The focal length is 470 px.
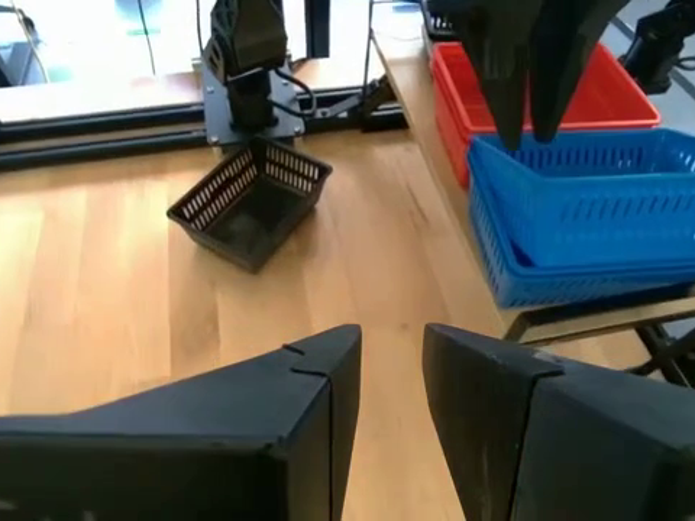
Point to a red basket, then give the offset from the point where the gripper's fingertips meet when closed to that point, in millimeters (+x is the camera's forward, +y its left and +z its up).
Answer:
(610, 96), offset (309, -226, 168)

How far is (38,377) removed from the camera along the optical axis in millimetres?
452

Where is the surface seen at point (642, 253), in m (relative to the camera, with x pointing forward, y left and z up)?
(0.289, -0.184, 0.004)

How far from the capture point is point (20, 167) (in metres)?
0.633

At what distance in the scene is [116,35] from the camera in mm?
2588

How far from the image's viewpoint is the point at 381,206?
611 millimetres

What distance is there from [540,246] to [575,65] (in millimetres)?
102

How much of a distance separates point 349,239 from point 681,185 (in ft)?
1.198

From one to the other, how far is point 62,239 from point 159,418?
0.610 m

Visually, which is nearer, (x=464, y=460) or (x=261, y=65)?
(x=464, y=460)

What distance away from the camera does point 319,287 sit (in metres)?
0.529

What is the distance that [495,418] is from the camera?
0.068 m

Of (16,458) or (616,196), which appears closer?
(16,458)

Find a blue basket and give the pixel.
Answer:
(621, 196)

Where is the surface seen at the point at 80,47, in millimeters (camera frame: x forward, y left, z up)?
(2570, 1471, 1176)

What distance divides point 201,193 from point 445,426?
1.670 feet

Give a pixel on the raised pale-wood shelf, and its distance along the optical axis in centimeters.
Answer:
(578, 322), 30.7 centimeters

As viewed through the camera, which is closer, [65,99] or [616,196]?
[616,196]

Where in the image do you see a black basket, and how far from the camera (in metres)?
(252,204), 0.601 metres

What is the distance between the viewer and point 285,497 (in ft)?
0.113

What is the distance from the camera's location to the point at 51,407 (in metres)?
0.434
